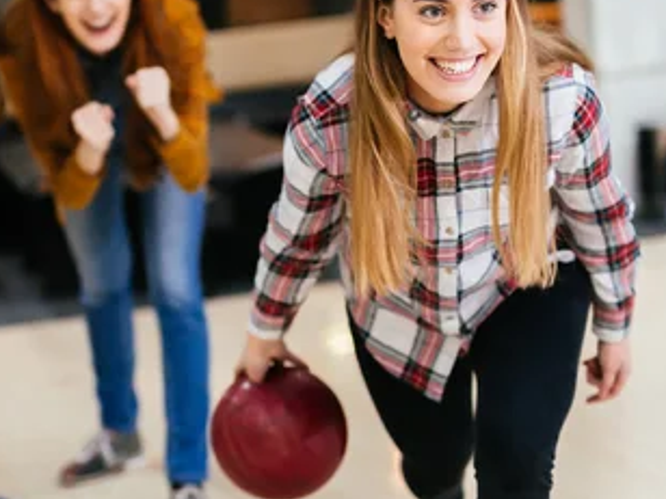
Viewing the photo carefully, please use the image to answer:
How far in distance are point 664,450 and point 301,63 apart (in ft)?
17.4

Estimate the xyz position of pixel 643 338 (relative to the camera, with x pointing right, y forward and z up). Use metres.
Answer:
(0.94, 5.48, -0.27)

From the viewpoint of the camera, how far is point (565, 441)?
4.51 meters

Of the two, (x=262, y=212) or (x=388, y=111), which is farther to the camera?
(x=262, y=212)

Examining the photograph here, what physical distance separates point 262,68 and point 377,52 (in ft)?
22.0

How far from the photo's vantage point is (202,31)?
4.07m

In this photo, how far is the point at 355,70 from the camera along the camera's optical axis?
2.66 meters

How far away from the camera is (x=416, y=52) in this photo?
2584 mm

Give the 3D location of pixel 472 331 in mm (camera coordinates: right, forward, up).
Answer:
(218, 2811, -129)

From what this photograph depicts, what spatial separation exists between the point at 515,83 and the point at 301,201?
404 millimetres

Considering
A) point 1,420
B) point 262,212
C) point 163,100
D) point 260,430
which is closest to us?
point 260,430

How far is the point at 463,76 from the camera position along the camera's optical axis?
2577mm

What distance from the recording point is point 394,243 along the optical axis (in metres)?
2.65

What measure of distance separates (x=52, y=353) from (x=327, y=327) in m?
0.97

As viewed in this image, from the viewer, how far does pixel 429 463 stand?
3.15 m

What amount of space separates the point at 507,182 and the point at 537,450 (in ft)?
1.31

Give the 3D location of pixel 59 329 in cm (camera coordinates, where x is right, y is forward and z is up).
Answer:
(-102, 659, -30)

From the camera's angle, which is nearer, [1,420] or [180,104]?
[180,104]

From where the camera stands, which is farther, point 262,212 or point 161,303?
point 262,212

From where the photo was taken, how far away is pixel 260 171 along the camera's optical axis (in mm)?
7004

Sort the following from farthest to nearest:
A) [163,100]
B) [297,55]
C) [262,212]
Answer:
1. [297,55]
2. [262,212]
3. [163,100]

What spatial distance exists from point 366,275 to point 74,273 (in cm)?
474

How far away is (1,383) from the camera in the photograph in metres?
5.79
